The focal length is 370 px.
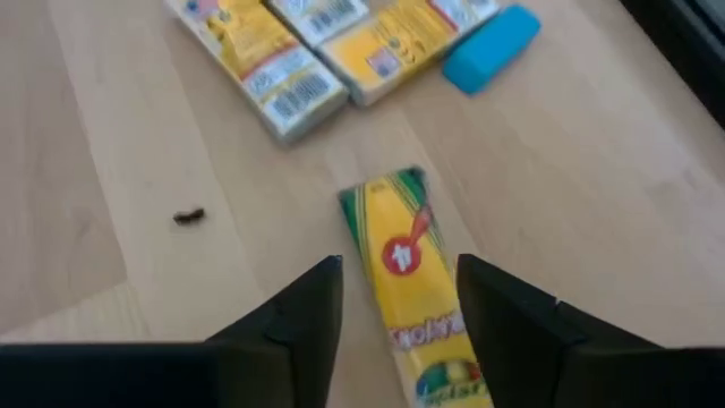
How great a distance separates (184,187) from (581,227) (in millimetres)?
181

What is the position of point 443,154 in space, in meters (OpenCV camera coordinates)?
(0.038, -0.024, 0.174)

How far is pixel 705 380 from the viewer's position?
1.43 inches

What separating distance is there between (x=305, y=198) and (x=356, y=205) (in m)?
0.028

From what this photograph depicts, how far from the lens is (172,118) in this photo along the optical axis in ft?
0.555

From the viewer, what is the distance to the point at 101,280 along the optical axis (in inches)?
5.68

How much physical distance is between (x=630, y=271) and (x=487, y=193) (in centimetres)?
7.2

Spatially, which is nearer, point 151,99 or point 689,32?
point 151,99

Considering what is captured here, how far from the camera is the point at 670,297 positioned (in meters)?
0.160

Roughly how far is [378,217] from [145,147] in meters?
0.111

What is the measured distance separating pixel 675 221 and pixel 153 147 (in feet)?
0.809

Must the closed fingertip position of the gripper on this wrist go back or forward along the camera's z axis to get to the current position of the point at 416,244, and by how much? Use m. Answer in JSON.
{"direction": "forward", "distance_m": 0.027}

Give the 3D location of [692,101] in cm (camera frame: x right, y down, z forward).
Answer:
(17.8, -5.6, 19.6)

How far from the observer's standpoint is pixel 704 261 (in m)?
0.167

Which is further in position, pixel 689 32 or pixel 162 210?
pixel 689 32

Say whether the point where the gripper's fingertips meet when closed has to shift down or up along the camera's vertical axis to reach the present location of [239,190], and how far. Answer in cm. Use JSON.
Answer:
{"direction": "up", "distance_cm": 2.5}

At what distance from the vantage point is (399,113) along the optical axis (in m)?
0.179

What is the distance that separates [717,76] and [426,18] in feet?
0.517

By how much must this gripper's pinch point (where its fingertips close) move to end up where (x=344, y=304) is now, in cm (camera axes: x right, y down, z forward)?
(-1.9, 2.2, 3.9)

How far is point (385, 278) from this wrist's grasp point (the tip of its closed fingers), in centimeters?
2.5

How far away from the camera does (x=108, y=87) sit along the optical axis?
0.563ft

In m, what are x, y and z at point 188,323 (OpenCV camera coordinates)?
(-0.069, 0.046, 0.142)

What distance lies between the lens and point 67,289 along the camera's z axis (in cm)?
14.2

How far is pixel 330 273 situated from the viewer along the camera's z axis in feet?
0.291
